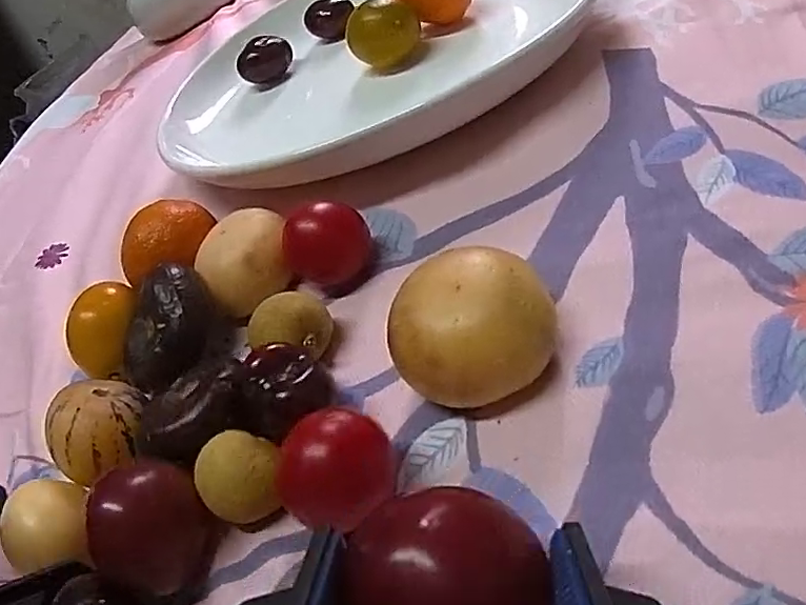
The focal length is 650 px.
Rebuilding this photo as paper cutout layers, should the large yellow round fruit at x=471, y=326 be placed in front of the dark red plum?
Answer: no
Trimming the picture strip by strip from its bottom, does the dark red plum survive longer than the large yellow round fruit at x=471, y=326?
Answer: no
